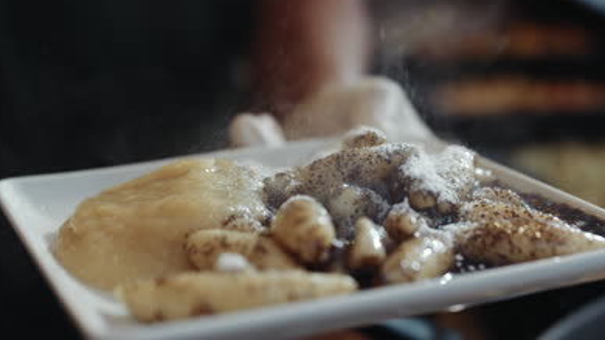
Along the viewing direction, how far away is the pale yellow sauce?

39.6 cm

